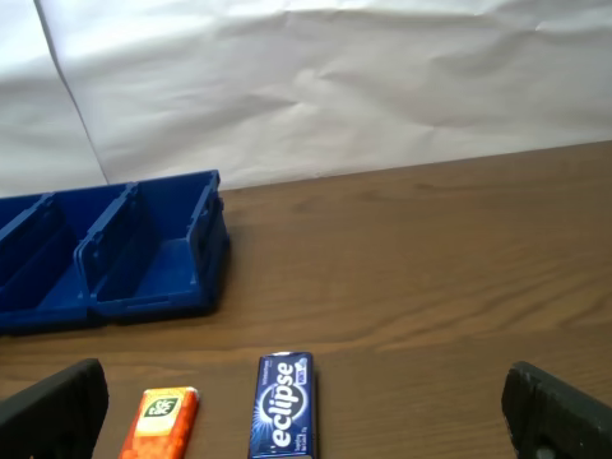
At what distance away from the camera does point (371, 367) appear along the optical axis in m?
0.310

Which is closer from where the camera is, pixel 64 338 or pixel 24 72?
pixel 64 338

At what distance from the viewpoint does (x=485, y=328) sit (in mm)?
330

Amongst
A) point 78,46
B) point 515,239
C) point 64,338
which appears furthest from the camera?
point 78,46

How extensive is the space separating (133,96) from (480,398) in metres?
0.530

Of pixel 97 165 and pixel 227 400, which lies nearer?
pixel 227 400

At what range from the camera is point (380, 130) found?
59.3cm

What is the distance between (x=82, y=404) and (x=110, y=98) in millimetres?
555

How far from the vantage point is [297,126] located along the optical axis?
585 mm

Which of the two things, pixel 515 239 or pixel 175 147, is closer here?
pixel 515 239

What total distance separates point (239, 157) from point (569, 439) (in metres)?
0.566

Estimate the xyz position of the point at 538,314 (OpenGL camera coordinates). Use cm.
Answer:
(18.8, -6.9, -33.4)

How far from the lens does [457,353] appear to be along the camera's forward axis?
31.2cm

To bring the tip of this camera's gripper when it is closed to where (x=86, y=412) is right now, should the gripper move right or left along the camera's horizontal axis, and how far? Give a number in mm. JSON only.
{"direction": "left", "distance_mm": 48}

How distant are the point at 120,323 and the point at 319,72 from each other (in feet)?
1.262

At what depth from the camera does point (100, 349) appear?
0.363m

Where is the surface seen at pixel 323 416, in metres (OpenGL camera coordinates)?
(0.012, -0.126, -0.280)

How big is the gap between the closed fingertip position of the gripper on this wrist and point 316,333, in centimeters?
25.6

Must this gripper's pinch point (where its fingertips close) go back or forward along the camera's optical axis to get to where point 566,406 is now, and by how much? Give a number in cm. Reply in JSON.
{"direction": "back", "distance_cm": 2.2}

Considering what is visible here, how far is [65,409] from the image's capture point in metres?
0.080

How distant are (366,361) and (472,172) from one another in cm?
36.8

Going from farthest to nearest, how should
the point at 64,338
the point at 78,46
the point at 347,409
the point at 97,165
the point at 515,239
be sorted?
the point at 97,165 > the point at 78,46 > the point at 515,239 > the point at 64,338 > the point at 347,409

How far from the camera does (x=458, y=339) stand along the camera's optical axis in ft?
1.059

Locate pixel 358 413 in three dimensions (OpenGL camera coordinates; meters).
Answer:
(0.036, -0.124, -0.278)

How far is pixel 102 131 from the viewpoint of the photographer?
57.7 cm

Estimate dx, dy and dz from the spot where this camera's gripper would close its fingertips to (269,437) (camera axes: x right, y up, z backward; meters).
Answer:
(-0.023, -0.093, -0.148)

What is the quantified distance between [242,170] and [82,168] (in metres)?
0.231
